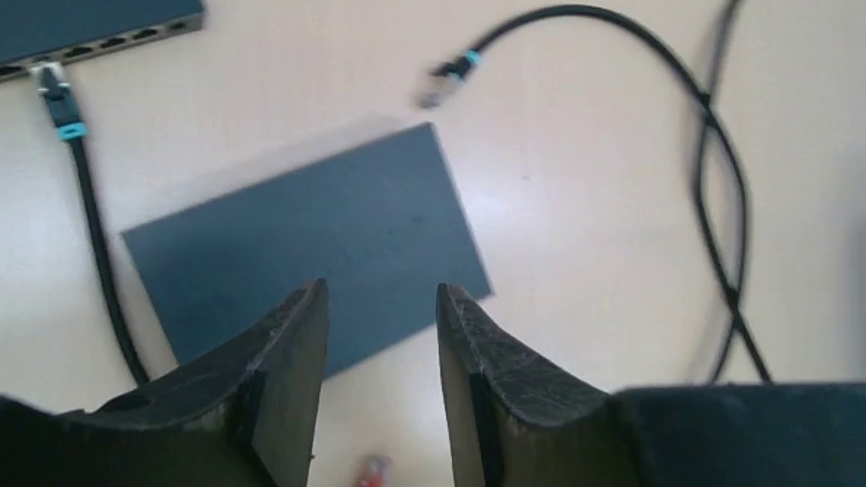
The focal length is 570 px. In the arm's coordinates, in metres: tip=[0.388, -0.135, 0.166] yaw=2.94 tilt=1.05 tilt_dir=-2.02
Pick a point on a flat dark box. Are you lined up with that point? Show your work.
Flat dark box: pixel (312, 238)
Spot straight below the gripper: (275, 295)
Gap right in the picture ~ 0.012 m
Gap up in the picture ~ 0.027 m
Picture right, in the arm's axes = (cos(yaw), sin(yaw)) = (cos(2.94), sin(2.94)) = (-0.980, 0.200)
Picture up, in the arm's axes = (-sin(yaw), cos(yaw)) = (-0.200, -0.980)
Move = gap right * picture right + gap up * picture up = 0.012 * (-0.980, 0.200) + 0.027 * (-0.200, -0.980) = (-0.017, -0.024) m
Target = tip + move = (0.388, -0.135) + (-0.017, -0.024) = (0.371, -0.159) m
Distance to move = sqrt((-0.017)**2 + (-0.024)**2) = 0.029 m
Lined up (within 0.02 m)? 0.029 >= 0.02, so no
